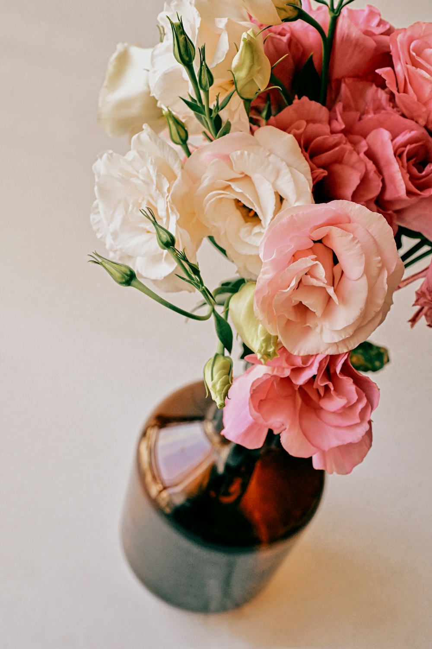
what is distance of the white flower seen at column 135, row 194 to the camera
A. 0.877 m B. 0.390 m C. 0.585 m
B. 0.390 m

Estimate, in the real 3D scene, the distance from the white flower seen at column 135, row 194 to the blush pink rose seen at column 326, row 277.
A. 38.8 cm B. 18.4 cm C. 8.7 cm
C. 8.7 cm

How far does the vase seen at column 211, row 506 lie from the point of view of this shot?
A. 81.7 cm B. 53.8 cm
B. 53.8 cm

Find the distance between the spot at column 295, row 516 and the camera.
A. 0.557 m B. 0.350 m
A. 0.557 m

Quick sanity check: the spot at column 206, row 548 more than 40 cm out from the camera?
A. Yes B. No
A. Yes

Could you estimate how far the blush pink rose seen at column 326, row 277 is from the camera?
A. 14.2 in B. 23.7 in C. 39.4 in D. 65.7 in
A. 14.2 in

